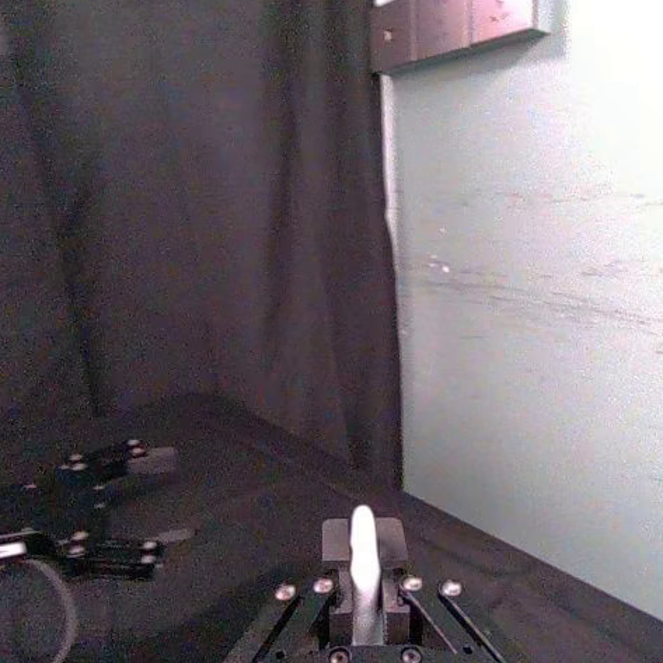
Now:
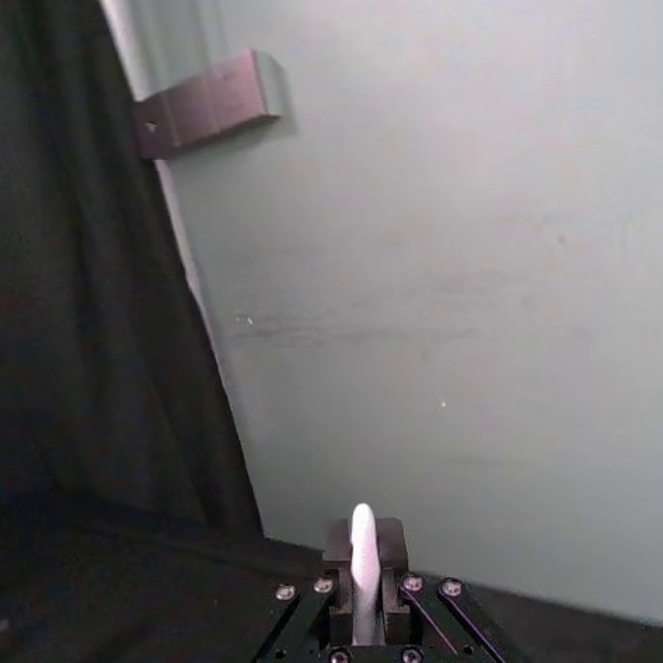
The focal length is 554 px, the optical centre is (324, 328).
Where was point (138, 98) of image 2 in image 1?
[380, 2]
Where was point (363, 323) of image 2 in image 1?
[587, 296]
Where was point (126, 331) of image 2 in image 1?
[314, 254]
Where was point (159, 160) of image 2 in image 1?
[385, 75]
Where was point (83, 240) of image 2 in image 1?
[292, 150]
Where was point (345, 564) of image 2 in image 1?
on the gripper
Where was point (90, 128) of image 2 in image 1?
[322, 29]
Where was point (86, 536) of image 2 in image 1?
[248, 452]
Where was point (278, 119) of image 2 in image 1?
[544, 37]
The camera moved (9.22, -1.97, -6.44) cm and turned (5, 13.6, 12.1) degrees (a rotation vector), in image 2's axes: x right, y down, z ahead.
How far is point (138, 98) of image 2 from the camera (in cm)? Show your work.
In image 1: (380, 2)
Lens distortion: small
Corrected for the turn = (380, 2) rotated by (-5, -13.6, -12.1) degrees = (186, 68)
Shift in x = 186 - 138 = 48 px
Pixels from centre = 186 - 324 = -138 px
Depth = (focal length × move right - pixels from centre × move ahead) / shift = (554 × 9.22 - (-138) × (-6.44)) / 48 = (5107.88 - 888.72) / 48 = 4219.16 / 48 = 87.9 cm
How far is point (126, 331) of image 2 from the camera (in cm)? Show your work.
In image 1: (314, 254)
Lens distortion: small
Corrected for the turn = (314, 254) rotated by (-5, -13.6, -12.1) degrees = (170, 319)
Shift in x = 170 - 126 = 44 px
Pixels from centre = 170 - 324 = -154 px
Depth = (focal length × move right - pixels from centre × move ahead) / shift = (554 × 9.22 - (-154) × (-6.44)) / 44 = (5107.88 - 991.76) / 44 = 4116.12 / 44 = 93.5 cm
